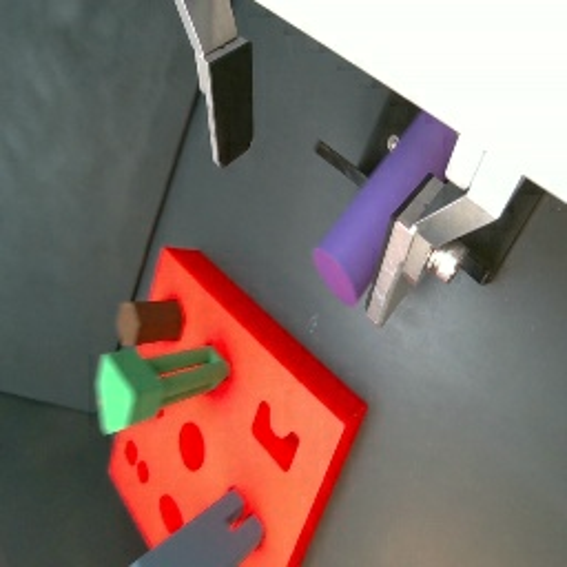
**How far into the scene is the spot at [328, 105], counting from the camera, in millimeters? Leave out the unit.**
309

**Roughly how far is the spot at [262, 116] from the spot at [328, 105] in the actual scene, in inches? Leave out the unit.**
2.9

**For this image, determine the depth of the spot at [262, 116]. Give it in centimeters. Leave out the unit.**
35.0

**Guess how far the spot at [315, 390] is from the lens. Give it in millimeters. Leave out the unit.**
270

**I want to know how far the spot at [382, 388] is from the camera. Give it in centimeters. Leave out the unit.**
28.4

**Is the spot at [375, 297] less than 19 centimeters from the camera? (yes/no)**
yes

